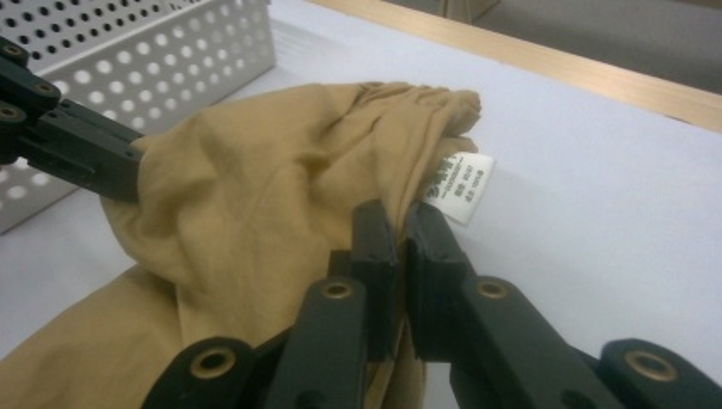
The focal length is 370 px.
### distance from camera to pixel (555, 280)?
209 mm

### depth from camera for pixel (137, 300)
183 mm

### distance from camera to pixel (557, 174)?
261 mm

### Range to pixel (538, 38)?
1562 mm

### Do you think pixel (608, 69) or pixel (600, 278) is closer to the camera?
Pixel (600, 278)

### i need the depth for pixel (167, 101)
299 mm

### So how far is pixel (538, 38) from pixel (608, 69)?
1408 mm

